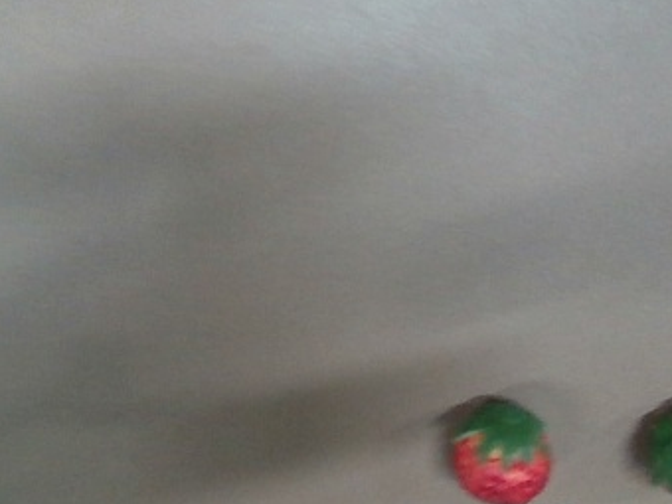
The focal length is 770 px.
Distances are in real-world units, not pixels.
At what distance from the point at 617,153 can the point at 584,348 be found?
0.066 metres

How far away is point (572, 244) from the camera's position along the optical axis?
0.243 metres

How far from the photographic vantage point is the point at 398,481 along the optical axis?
26.1 cm

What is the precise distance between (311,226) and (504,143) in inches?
2.57

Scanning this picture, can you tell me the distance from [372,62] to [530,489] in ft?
0.454

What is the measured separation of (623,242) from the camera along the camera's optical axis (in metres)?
0.244

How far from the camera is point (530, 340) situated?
0.251 meters

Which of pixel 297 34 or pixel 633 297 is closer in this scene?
pixel 297 34

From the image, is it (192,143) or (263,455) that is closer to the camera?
(192,143)

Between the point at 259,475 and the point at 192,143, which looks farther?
the point at 259,475

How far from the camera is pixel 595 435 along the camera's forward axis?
0.854ft

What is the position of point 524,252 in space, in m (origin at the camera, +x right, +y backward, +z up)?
(0.061, -0.244, 0.000)

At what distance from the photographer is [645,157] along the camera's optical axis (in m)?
0.237

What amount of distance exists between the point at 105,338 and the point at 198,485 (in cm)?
5.9

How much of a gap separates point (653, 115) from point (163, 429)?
186mm

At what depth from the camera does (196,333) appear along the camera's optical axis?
0.246 metres

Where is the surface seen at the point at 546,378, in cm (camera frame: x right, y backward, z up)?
(7.1, -25.5, -4.2)

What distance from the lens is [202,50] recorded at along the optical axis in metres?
0.225

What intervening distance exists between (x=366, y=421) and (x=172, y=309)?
0.074 metres

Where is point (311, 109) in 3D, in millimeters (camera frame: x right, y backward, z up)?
(-7, -230, 43)

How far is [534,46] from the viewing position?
0.228 m
